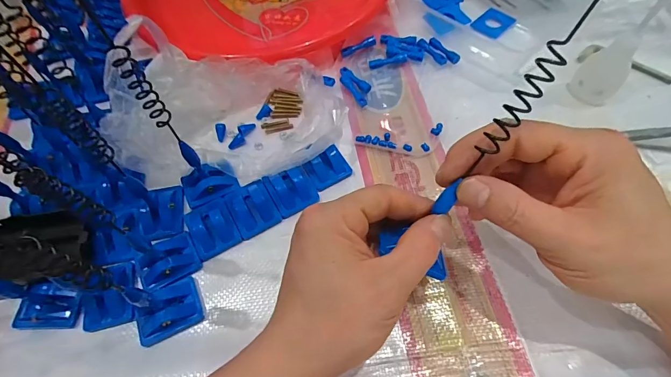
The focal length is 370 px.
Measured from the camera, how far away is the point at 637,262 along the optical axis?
0.165 metres

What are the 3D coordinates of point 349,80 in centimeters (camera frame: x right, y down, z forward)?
(1.4, -10.3, 34.7)

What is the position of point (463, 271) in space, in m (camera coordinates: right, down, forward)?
(0.092, 0.060, 0.263)

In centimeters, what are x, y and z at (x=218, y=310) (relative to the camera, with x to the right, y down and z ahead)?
(-8.4, 8.8, 26.2)

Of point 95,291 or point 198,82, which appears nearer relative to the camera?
point 95,291

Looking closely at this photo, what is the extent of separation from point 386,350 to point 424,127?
18.9 cm

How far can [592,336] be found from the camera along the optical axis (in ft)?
0.775

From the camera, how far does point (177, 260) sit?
0.894ft

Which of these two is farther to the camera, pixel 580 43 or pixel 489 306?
pixel 580 43

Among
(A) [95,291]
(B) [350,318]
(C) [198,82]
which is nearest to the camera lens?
(B) [350,318]

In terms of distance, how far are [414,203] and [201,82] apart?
0.703 feet

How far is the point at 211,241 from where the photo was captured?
28.1 cm

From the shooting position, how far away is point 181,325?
0.252 metres

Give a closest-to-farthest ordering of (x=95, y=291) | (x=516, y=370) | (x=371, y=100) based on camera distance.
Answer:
1. (x=516, y=370)
2. (x=95, y=291)
3. (x=371, y=100)

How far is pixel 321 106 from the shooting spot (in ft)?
1.064

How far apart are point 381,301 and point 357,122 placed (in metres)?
0.196

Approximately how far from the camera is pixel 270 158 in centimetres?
30.8

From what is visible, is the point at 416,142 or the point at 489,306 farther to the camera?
the point at 416,142

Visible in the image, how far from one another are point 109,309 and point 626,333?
1.134 feet

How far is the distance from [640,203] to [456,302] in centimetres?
12.4

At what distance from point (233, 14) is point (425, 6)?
0.217 metres

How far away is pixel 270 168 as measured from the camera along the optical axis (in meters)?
0.303

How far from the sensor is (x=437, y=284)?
0.844ft
